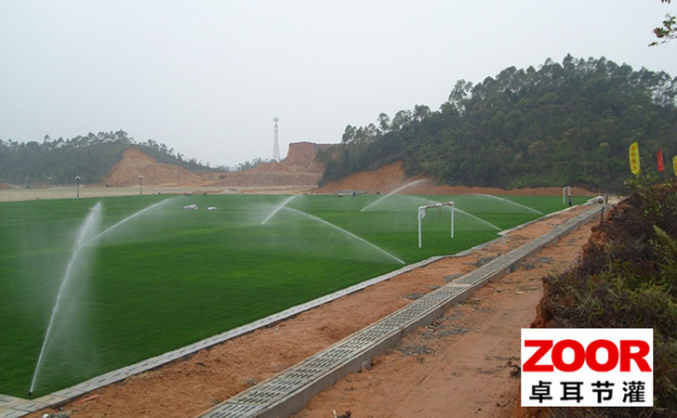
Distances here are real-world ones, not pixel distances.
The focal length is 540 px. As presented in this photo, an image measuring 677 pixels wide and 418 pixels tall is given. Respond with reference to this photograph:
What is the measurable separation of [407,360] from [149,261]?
1052cm

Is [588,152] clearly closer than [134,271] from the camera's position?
No

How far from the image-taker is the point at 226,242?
769 inches

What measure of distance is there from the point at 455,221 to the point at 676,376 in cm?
2375

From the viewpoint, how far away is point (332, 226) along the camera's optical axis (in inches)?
1000

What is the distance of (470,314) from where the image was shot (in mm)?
9148

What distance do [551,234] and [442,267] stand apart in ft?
25.7

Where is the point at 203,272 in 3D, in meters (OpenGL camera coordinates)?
(-3.34, -1.57, -13.41)

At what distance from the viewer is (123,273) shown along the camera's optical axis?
43.6 ft

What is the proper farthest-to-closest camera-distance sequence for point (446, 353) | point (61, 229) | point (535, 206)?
point (535, 206) > point (61, 229) > point (446, 353)

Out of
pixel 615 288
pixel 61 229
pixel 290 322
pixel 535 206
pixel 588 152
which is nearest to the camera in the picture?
pixel 615 288

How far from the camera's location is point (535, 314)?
8953mm

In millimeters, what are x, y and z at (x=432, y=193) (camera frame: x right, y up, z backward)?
(12931, 2102, -74375)

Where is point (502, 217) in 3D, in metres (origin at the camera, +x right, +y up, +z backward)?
(9.22, -0.50, -30.50)

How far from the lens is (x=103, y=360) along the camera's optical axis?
6773 mm

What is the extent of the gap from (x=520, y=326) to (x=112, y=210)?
3766cm

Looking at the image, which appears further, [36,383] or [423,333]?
[423,333]

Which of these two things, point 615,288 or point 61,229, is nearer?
point 615,288

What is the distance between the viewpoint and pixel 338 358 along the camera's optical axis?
21.3ft

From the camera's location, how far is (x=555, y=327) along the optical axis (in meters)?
4.93

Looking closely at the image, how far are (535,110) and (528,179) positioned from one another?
14962 millimetres

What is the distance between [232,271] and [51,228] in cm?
1783

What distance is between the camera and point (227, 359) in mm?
6832
